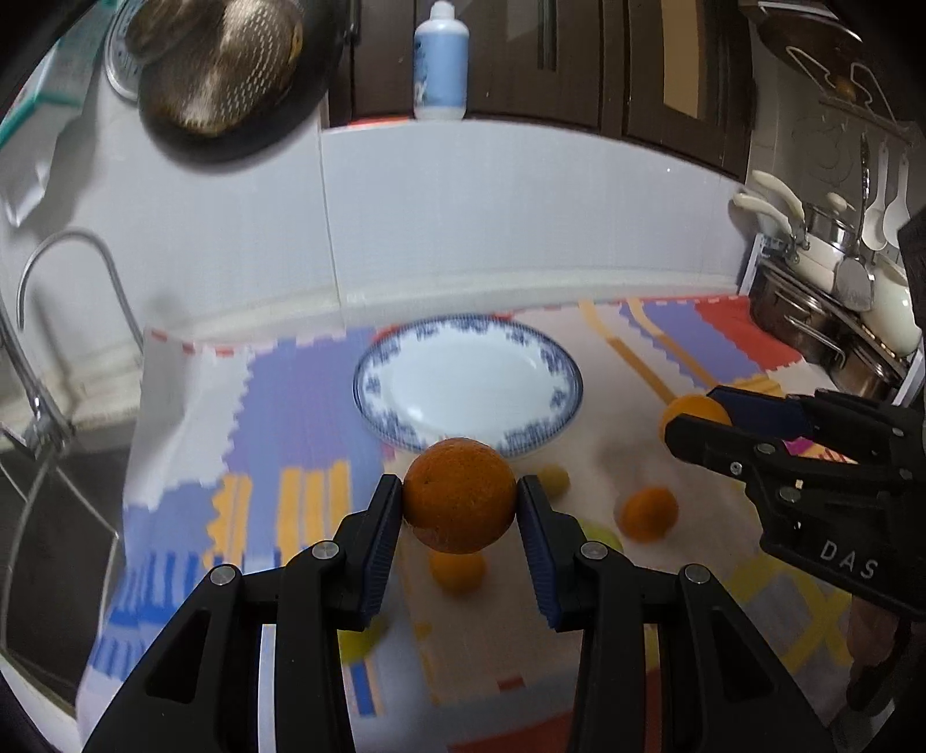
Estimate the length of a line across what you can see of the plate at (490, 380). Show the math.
Actual size ≈ 21.6 cm
Opposite edges: (354, 378), (582, 391)
Size in pixels = √((582 − 354)² + (391 − 378)²) = 228 px
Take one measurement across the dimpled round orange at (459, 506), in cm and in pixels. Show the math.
Actual size ≈ 3.7 cm
Opposite edges: (459, 438), (459, 554)
Size in pixels = 554 − 438 = 116 px
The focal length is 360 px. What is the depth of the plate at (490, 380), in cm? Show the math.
Distance from the camera = focal length × actual size ÷ size in pixels = 360 × 21.6 ÷ 228 = 34.1 cm
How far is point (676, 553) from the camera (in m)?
0.200
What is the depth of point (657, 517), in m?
0.191
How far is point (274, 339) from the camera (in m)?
0.385
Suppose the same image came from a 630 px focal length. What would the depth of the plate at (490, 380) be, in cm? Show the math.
Distance from the camera = focal length × actual size ÷ size in pixels = 630 × 21.6 ÷ 228 = 59.7 cm
